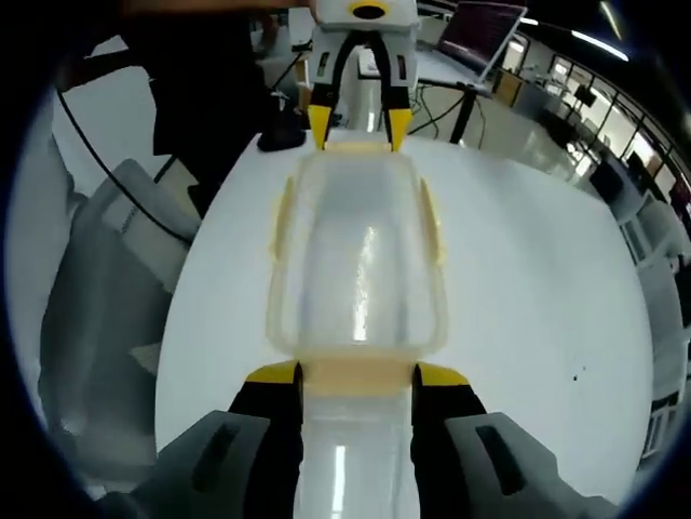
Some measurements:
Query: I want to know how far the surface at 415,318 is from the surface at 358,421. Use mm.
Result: about 122 mm
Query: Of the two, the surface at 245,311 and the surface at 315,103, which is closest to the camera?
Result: the surface at 315,103
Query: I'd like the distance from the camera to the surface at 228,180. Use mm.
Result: about 349 mm
